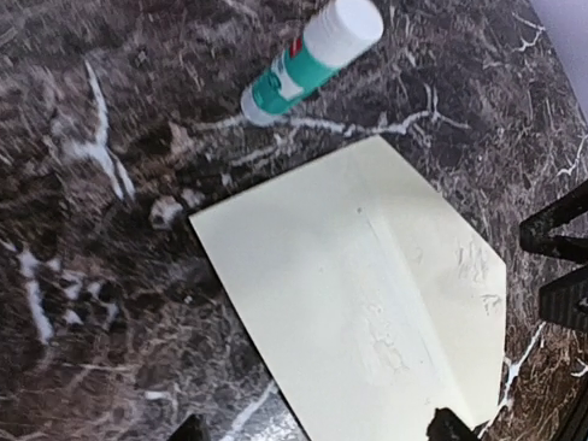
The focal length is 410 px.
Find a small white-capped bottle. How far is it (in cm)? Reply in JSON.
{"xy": [347, 28], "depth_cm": 14.2}
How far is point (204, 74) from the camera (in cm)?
20.4
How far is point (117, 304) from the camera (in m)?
0.159
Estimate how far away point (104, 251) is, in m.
0.161
